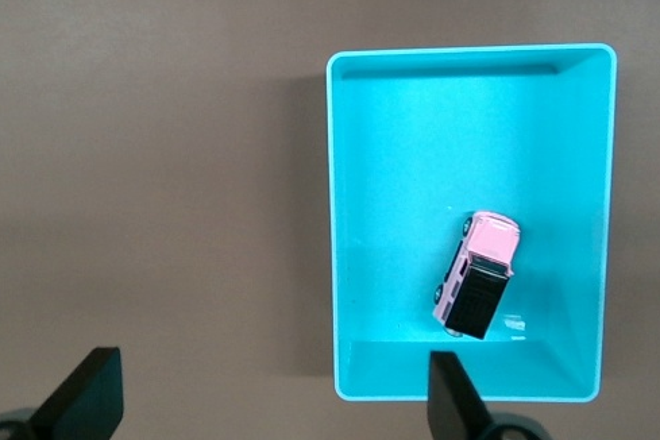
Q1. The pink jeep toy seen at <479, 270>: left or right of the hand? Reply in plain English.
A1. Easy: right.

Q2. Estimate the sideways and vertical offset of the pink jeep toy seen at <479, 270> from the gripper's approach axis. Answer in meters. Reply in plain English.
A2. Move the gripper 0.166 meters to the right and 0.068 meters down.

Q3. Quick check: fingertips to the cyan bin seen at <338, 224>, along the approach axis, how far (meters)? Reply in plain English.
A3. It's 0.291 meters.

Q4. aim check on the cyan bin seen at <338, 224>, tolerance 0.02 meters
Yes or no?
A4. no

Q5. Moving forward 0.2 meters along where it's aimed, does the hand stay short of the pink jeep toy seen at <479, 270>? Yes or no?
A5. yes

